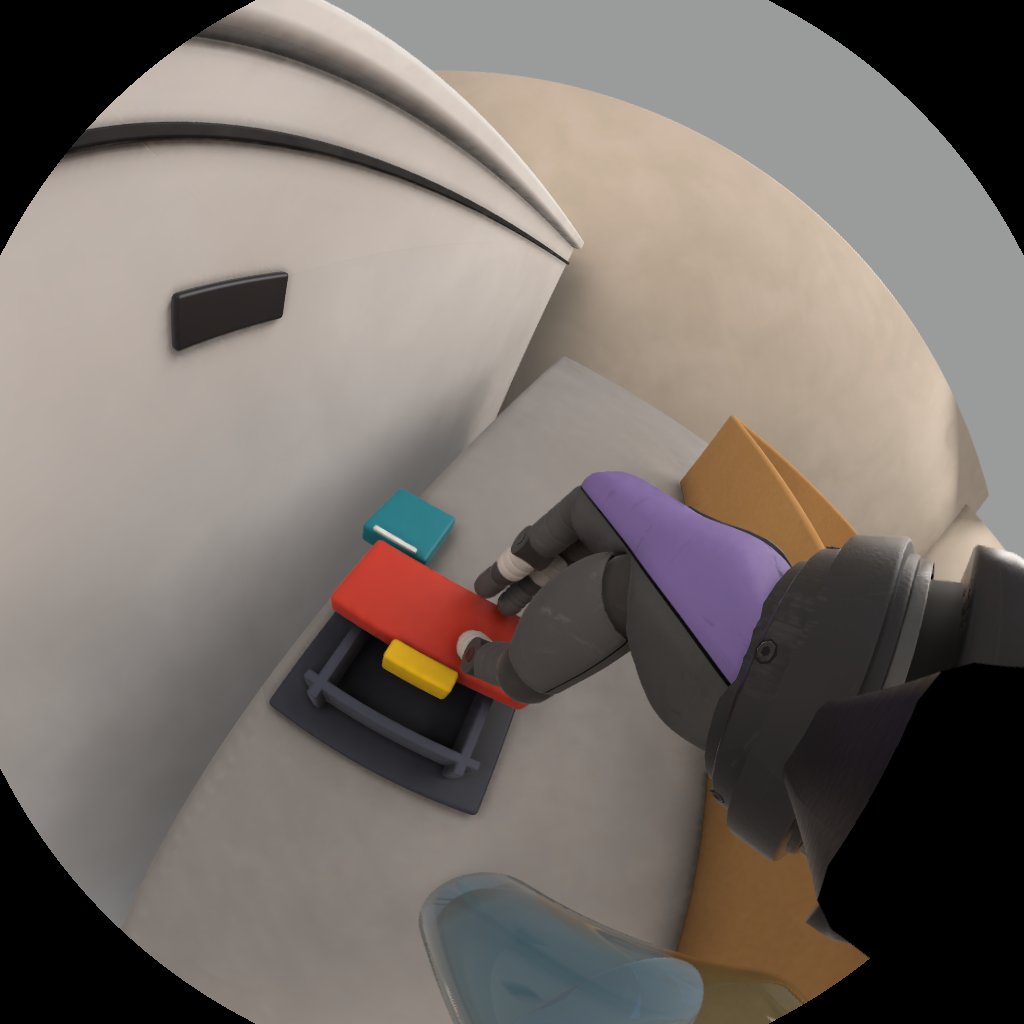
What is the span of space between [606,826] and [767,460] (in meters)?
0.410

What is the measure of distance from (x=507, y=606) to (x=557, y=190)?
1561mm

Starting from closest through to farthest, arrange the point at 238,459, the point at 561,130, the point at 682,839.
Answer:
the point at 682,839, the point at 238,459, the point at 561,130

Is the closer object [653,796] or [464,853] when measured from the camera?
[464,853]

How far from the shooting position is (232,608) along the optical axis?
313 mm

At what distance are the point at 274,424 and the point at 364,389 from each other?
0.505ft

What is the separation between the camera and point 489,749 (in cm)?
16.7

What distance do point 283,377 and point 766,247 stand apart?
163.3 centimetres

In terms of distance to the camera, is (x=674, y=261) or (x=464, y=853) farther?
(x=674, y=261)

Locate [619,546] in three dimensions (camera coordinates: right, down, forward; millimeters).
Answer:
(28, 9, 87)

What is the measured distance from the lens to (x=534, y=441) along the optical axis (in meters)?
0.457

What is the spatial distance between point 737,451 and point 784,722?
19.35 inches

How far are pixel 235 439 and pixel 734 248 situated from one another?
1616 millimetres

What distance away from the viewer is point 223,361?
17.7cm

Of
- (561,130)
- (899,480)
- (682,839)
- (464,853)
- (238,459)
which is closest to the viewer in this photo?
(464,853)

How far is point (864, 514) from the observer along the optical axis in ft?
3.967

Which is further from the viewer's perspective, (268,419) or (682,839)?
(268,419)

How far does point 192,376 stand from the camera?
0.155m

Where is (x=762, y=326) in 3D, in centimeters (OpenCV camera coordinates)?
(103.0, -76.3, 101.1)

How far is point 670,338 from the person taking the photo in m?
1.190

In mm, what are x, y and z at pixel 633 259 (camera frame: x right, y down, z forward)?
(480, -998, 1050)

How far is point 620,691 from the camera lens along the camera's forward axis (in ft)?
0.771

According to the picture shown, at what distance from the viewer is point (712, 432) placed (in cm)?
134.8
